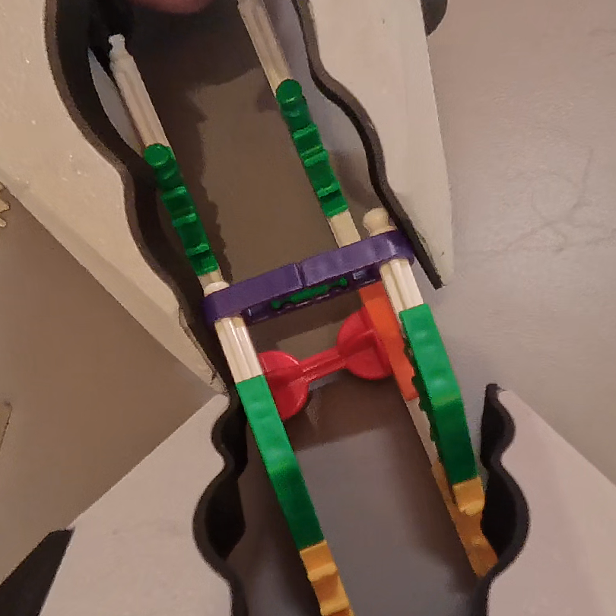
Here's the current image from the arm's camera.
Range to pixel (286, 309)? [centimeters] Approximately 14.1 cm.
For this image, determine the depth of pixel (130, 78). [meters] Looks like 0.167 m.
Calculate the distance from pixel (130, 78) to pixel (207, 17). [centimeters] Roughly 7.6 cm in a straight line.
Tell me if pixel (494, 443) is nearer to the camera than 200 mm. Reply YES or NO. YES.
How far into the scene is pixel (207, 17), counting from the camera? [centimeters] 23.1 cm or so.
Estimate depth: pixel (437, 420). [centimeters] 11.9 cm, roughly.
